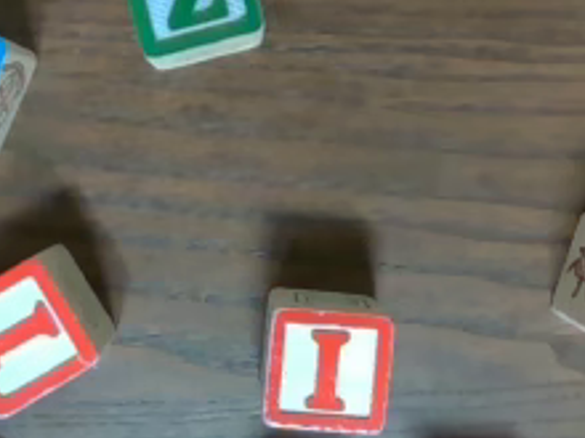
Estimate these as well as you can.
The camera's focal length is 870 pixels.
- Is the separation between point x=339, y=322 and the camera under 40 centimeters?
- yes
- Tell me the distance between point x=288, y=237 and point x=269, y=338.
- That's roughly 3.6 centimeters.
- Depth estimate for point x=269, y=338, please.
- Somewhere near 21.2 centimeters.
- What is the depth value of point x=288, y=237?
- I'd say 23.8 centimeters.
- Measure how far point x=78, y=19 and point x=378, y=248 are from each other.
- About 10.3 centimeters.
